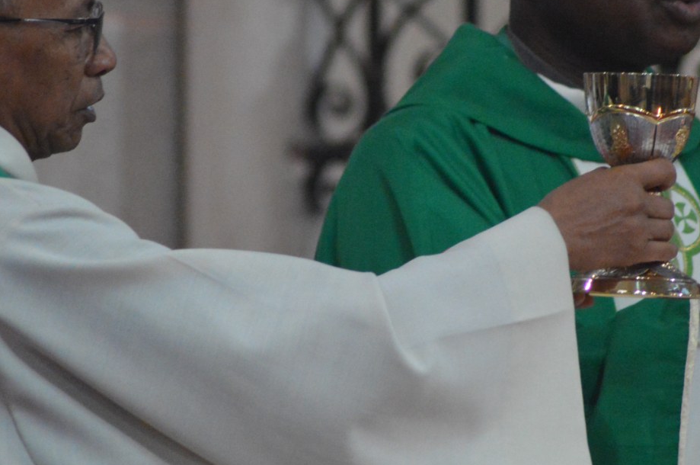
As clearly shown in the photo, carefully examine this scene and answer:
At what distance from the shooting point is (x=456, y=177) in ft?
18.1

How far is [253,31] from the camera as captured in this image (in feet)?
30.3

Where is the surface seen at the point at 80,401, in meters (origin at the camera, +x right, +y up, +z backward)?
(-0.31, -0.19, -4.16)

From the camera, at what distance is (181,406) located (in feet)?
13.5

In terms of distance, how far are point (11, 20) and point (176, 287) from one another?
471 millimetres

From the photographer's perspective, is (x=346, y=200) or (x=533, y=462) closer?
(x=533, y=462)

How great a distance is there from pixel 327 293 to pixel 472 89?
166 centimetres

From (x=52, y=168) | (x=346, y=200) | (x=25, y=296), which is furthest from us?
(x=52, y=168)

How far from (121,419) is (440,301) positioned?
405 mm

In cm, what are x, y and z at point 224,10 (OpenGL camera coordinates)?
(-32, 57, -922)

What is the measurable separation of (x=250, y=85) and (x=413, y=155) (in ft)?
12.2

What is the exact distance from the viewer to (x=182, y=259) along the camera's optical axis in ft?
13.7

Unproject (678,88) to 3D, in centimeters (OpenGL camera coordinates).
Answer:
(42, 19, -464)

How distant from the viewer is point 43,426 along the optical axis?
4.13m

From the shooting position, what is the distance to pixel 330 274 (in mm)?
4262

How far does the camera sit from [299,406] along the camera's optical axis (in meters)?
4.13

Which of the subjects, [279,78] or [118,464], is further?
[279,78]

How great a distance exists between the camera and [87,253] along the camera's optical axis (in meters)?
4.13

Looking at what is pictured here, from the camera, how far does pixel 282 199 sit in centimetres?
924

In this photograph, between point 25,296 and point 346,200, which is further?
point 346,200

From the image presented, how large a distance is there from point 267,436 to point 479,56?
1.87 m

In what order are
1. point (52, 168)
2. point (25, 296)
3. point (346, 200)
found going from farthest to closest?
point (52, 168) → point (346, 200) → point (25, 296)

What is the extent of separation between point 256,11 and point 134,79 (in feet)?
1.32
